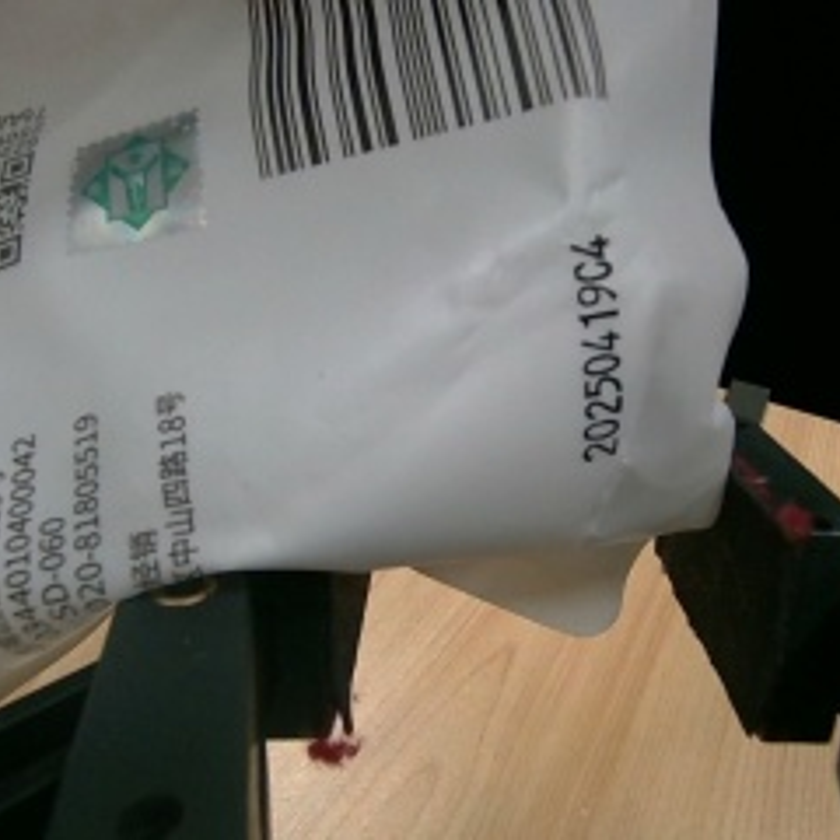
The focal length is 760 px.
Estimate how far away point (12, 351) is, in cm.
6.7
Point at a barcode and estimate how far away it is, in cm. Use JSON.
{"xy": [379, 75], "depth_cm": 6.4}
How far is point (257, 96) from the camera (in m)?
0.066
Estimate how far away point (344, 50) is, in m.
0.064
